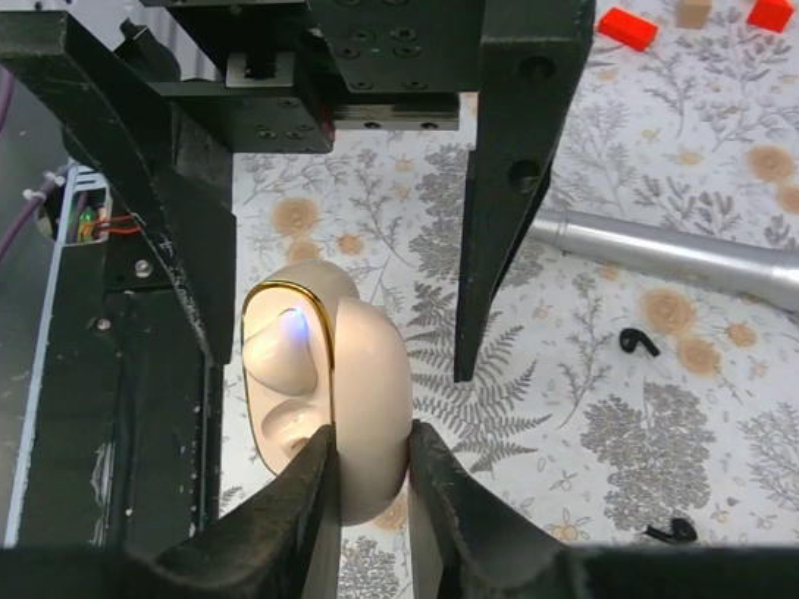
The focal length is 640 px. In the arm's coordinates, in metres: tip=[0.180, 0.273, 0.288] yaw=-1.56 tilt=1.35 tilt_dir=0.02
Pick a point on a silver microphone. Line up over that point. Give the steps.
Silver microphone: pixel (689, 262)
Going straight down, the gripper lands at: (374, 437)
Error right in the picture: about 0.217 m
Error up in the picture: about 0.222 m
Picture right, in the arm's axes = (cos(yaw), sin(yaw)) = (cos(-1.56), sin(-1.56)) = (0.011, -1.000)
Picture up, in the arm's axes = (-sin(yaw), cos(yaw)) = (1.000, 0.011)
Move = error right * picture right + error up * picture up = 0.217 * (0.011, -1.000) + 0.222 * (1.000, 0.011) = (0.224, -0.215) m
New position = tip + move = (0.180, 0.273) + (0.224, -0.215) = (0.404, 0.058) m
Length of the move = sqrt(0.224^2 + (-0.215)^2) = 0.310 m
Already lined up (within 0.02 m)? 0.310 >= 0.02, so no
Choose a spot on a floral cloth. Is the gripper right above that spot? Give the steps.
Floral cloth: pixel (777, 441)
Going straight down, the gripper lands at: (374, 437)
Error right in the picture: about 0.261 m
Error up in the picture: about 0.094 m
Picture right, in the arm's axes = (cos(yaw), sin(yaw)) = (cos(-1.56), sin(-1.56)) = (0.011, -1.000)
Picture up, in the arm's axes = (-sin(yaw), cos(yaw)) = (1.000, 0.011)
Move = error right * picture right + error up * picture up = 0.261 * (0.011, -1.000) + 0.094 * (1.000, 0.011) = (0.097, -0.260) m
New position = tip + move = (0.180, 0.273) + (0.097, -0.260) = (0.277, 0.013) m
Length of the move = sqrt(0.097^2 + (-0.260)^2) = 0.278 m
Lined up (within 0.02 m)? 0.278 >= 0.02, so no
